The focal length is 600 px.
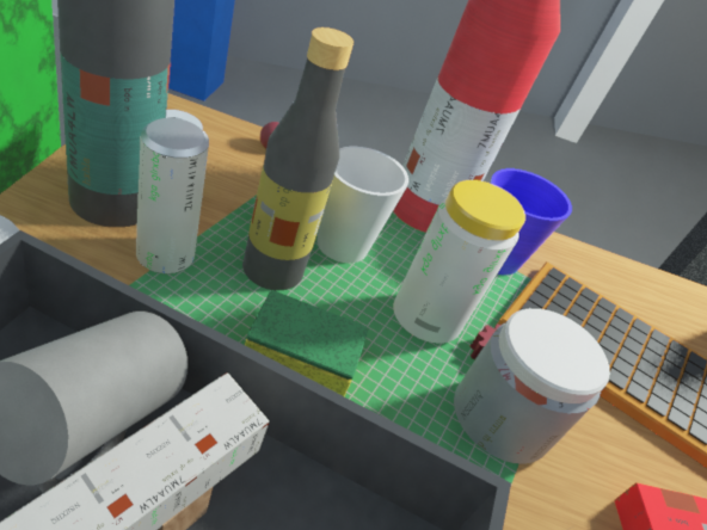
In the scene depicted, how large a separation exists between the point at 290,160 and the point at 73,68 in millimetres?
187

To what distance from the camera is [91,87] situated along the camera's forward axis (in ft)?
1.495

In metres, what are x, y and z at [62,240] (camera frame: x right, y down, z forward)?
(-0.265, -0.022, 0.522)

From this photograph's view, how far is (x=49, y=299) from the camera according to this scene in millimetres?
441

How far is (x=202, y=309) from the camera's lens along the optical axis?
1.672ft

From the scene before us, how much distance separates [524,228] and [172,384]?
0.383 m

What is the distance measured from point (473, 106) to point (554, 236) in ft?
0.791

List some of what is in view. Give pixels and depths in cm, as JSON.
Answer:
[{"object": "sponge", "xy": [308, 340], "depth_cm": 47.6}, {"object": "bottle", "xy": [299, 170], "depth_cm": 46.2}, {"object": "jar", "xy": [530, 386], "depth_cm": 43.2}, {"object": "cup", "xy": [356, 207], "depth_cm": 54.9}]

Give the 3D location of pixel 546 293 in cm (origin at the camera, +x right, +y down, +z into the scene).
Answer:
(19.6, 2.9, 63.3)

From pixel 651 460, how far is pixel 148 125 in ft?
1.642

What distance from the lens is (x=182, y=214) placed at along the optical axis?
0.482 m

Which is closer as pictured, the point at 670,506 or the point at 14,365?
the point at 14,365

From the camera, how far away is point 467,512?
40.4cm

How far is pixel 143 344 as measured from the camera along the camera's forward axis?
14.14 inches

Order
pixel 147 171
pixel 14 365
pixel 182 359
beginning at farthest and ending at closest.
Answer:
pixel 147 171
pixel 182 359
pixel 14 365

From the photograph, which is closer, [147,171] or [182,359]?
[182,359]

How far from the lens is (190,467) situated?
31.8cm

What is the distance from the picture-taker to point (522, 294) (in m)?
0.626
